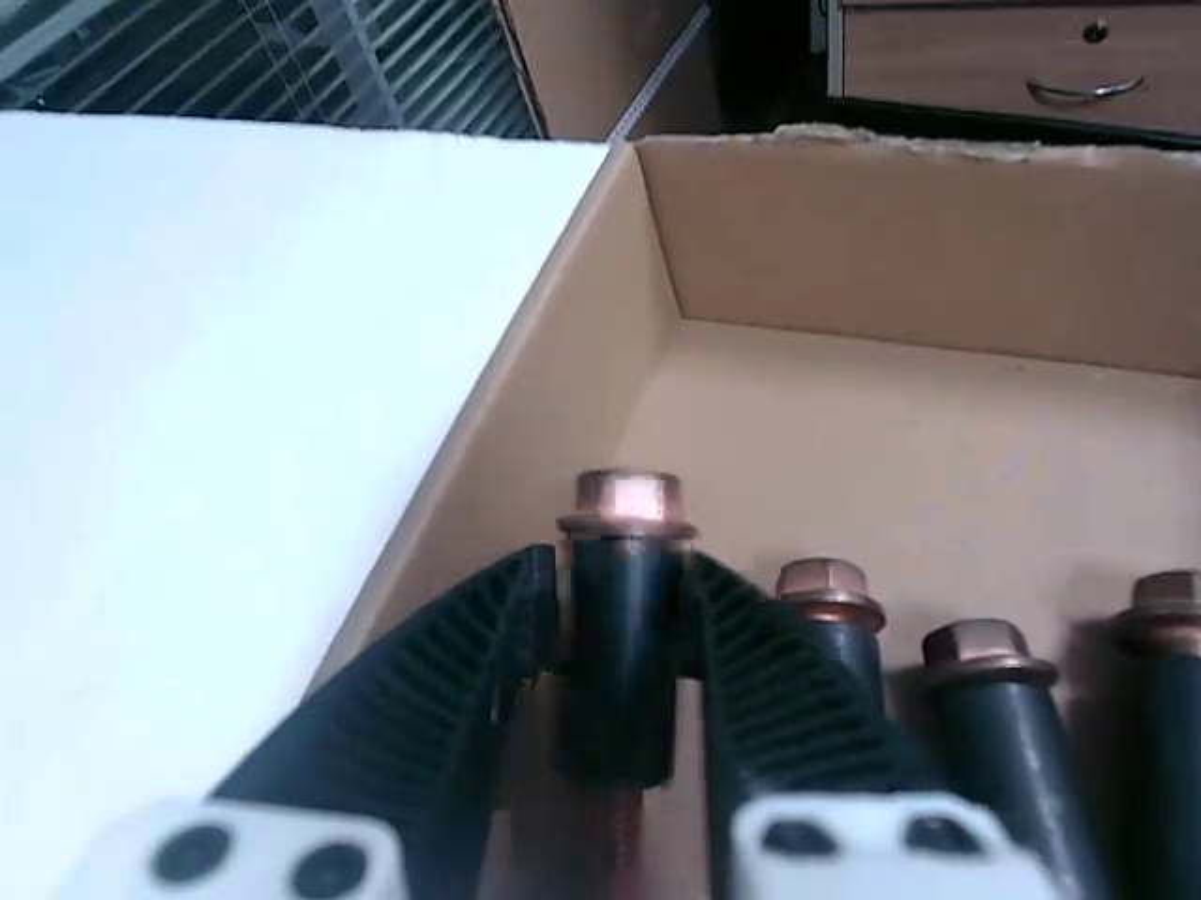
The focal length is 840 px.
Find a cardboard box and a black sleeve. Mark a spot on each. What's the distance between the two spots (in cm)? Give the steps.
Cardboard box: pixel (901, 246), depth ≈ 18.2 cm
Black sleeve: pixel (620, 677), depth ≈ 12.1 cm
Offset in the image plane ≈ 9.8 cm
Depth offset = 18.2 − 12.1 = 6.1 cm
Distance = √(offset in the image plane² + depth offset²) = √(9.8² + 6.1²) = 11.5 cm
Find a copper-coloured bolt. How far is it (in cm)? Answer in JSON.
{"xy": [623, 499], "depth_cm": 12.7}
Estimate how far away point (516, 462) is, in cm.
16.5
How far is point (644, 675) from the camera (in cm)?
12.2
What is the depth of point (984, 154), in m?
0.16
